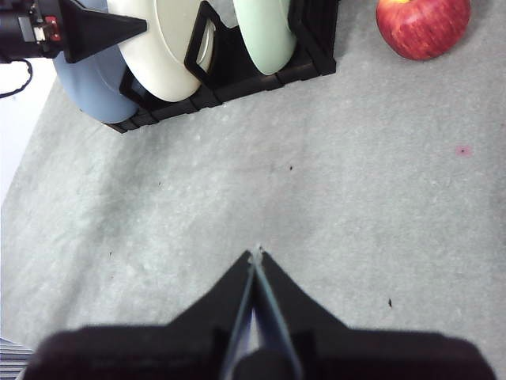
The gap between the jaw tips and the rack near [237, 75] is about 380 mm.
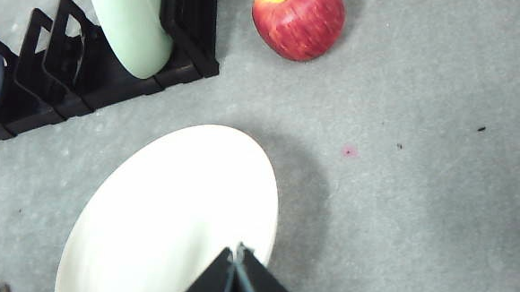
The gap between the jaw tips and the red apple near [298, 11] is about 240 mm.
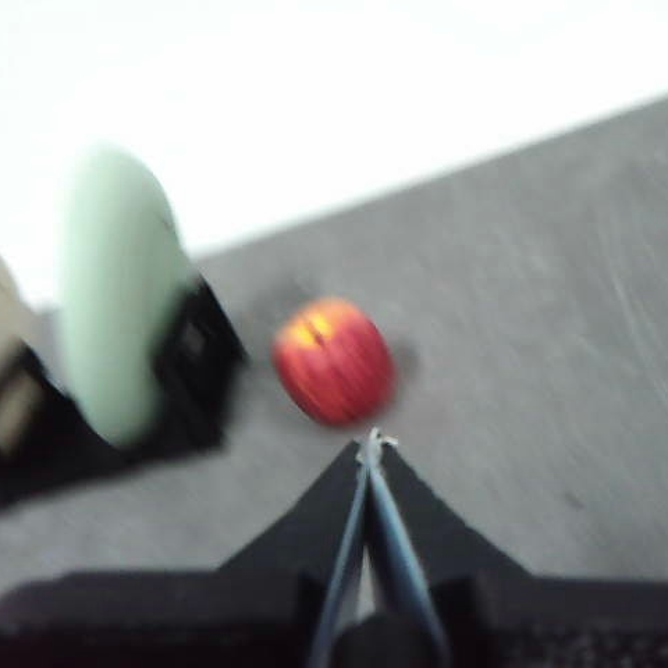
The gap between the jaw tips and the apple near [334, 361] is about 245 mm.
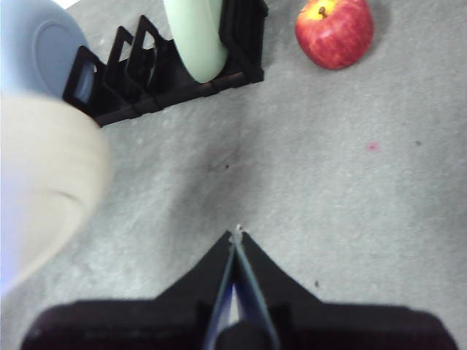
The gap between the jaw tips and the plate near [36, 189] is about 155 mm.
